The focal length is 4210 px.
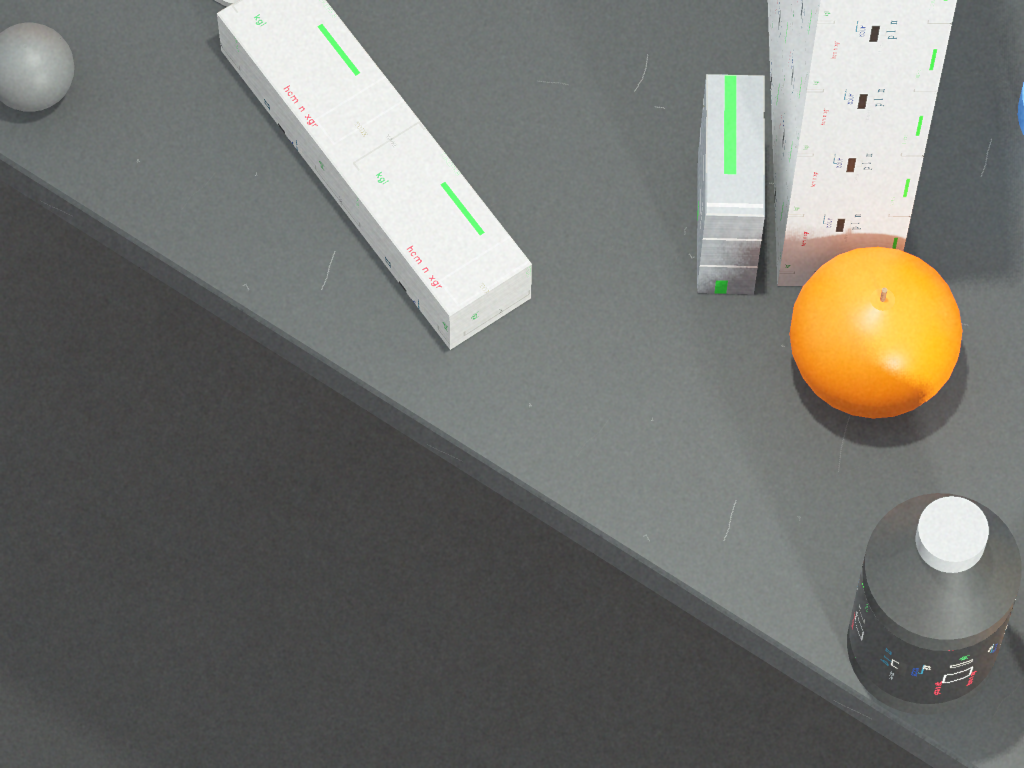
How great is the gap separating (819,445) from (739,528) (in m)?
0.057

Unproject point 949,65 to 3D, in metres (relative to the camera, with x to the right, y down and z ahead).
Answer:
(0.213, -0.155, 2.051)

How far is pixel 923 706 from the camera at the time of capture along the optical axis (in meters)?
1.907

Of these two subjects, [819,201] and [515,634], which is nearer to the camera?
[819,201]

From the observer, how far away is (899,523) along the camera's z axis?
1.834 m

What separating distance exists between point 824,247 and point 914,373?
0.266ft

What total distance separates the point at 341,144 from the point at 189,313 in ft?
2.366

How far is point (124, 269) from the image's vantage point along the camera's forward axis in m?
2.706

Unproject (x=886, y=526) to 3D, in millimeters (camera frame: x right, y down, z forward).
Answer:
(164, 62, 1840)

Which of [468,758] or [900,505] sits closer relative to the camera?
[900,505]

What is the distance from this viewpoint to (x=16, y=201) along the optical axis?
2.725 metres

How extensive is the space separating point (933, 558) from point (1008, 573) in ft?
0.159

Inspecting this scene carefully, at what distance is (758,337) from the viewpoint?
199.2 cm

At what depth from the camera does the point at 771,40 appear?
2037mm

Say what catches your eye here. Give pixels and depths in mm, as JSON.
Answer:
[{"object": "bottle", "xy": [933, 603], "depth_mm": 1818}]

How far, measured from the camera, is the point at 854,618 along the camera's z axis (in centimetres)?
189.1

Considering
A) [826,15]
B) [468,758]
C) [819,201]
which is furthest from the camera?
[468,758]

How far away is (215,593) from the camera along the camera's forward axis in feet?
8.586
